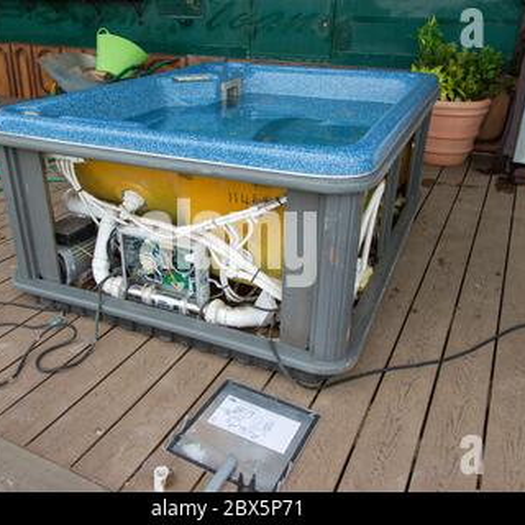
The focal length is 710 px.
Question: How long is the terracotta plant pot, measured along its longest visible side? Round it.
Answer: I'd say 0.5m.

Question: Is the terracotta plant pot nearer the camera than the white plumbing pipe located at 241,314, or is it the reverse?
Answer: The white plumbing pipe is in front.

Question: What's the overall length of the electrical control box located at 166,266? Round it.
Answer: Looks like 0.4m.

